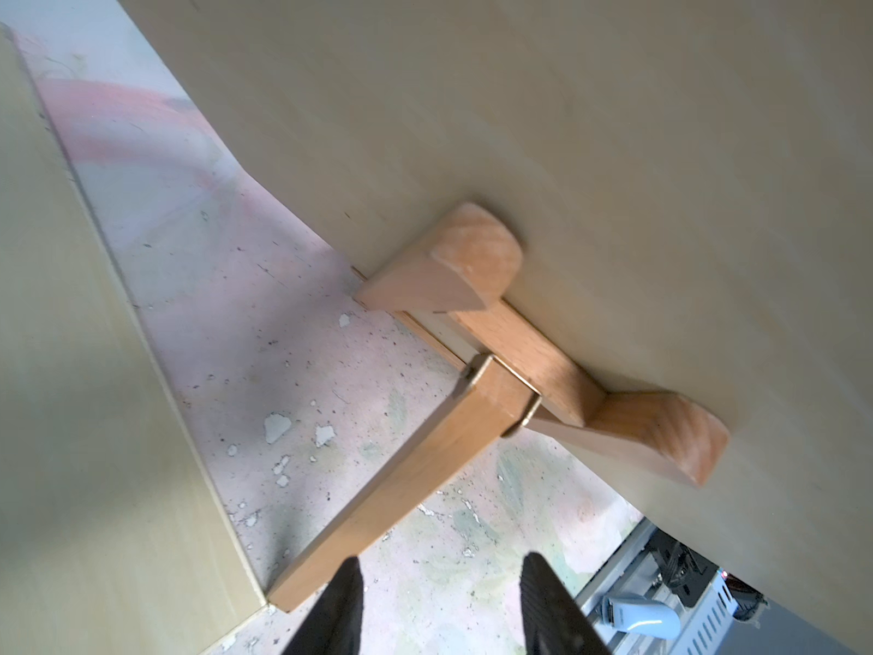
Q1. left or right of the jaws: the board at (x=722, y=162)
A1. right

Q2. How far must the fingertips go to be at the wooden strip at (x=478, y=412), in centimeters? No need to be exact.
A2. 4

